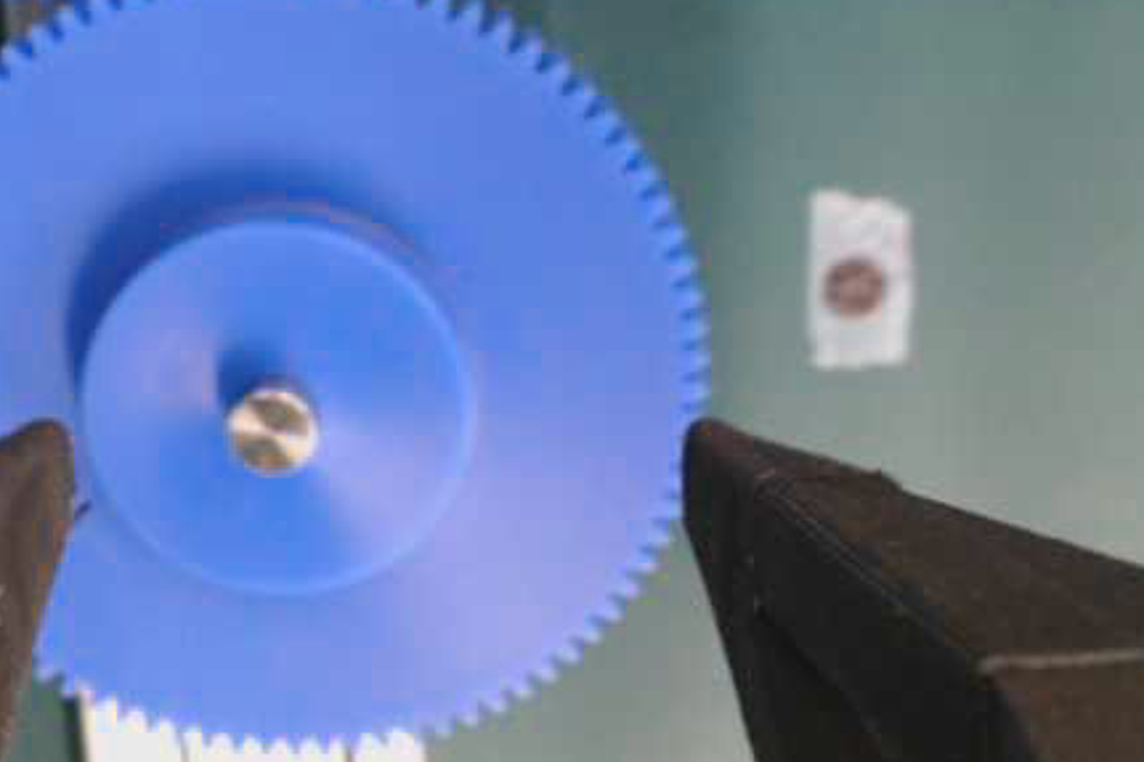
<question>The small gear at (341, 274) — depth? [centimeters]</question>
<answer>approximately 23.5 cm</answer>
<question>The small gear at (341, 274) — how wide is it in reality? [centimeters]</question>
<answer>approximately 9.8 cm</answer>
